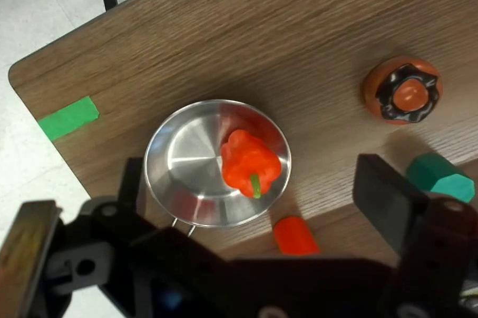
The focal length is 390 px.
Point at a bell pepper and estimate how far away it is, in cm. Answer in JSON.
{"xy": [251, 164], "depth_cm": 32.9}
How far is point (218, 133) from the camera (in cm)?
37.8
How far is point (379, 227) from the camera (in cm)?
14.3
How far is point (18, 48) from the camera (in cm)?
109.2
